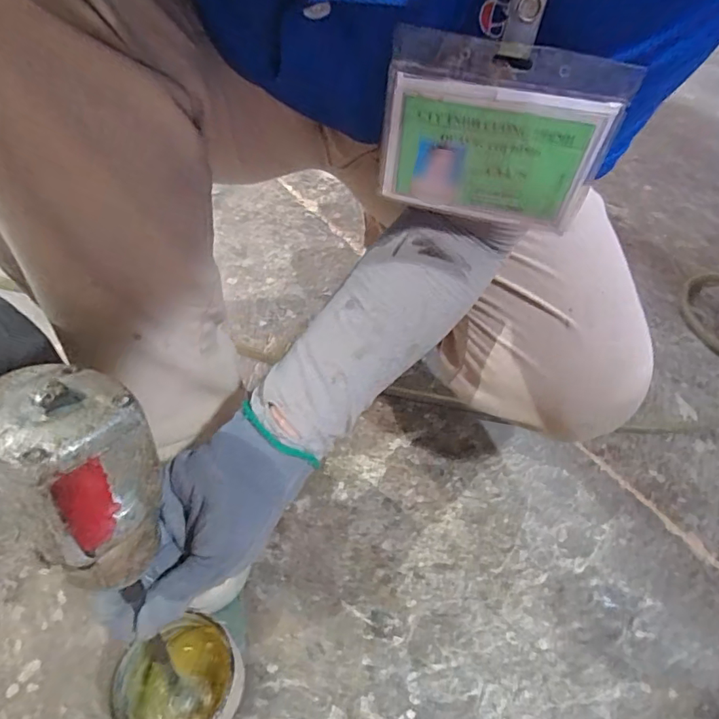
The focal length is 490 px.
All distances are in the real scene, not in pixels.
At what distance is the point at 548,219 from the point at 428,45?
0.101m

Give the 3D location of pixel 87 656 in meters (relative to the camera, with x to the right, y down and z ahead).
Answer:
(-0.212, 0.232, 0.386)

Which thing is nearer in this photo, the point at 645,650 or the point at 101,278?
the point at 101,278

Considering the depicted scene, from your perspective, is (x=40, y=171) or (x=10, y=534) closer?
(x=40, y=171)

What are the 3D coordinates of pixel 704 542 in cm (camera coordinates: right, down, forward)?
(33.0, 17.5, 47.2)

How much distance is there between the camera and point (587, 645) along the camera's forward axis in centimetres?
40.7

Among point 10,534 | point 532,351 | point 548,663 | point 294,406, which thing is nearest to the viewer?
point 294,406

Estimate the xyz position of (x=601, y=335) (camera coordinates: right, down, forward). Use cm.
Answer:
(17.2, -1.7, 35.2)

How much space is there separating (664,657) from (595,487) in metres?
0.150

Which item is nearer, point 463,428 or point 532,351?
point 532,351

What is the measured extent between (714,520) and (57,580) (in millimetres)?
612

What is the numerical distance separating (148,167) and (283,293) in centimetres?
43.1

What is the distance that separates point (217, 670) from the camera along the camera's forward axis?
14.23 inches

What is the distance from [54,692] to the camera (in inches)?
14.57

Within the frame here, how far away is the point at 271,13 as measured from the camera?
8.59 inches

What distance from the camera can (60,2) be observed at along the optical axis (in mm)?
177

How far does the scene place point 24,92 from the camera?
18.6 cm

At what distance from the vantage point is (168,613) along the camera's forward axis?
28.2 centimetres

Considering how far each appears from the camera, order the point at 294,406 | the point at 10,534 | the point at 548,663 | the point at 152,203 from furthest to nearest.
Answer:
the point at 10,534, the point at 548,663, the point at 294,406, the point at 152,203

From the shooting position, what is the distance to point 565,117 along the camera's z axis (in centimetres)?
21.6

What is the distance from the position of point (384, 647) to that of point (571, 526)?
21.0 cm

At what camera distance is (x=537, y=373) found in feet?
1.200

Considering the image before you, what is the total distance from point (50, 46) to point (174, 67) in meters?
0.058
